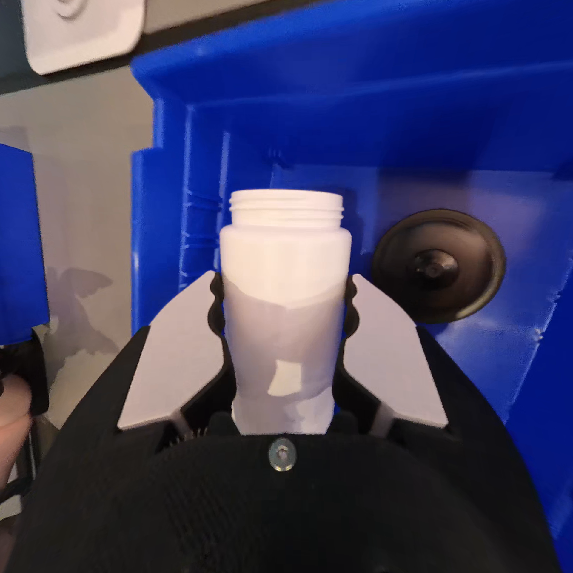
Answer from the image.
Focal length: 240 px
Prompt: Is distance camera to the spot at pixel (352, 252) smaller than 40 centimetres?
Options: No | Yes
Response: Yes

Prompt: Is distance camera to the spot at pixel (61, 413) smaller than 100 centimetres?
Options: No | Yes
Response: Yes

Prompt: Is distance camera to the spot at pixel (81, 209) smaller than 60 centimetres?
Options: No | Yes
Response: Yes

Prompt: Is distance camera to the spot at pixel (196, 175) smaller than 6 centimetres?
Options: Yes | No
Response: No

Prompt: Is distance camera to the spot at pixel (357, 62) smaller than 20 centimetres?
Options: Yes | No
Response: Yes

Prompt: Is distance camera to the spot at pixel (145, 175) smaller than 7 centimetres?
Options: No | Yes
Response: No

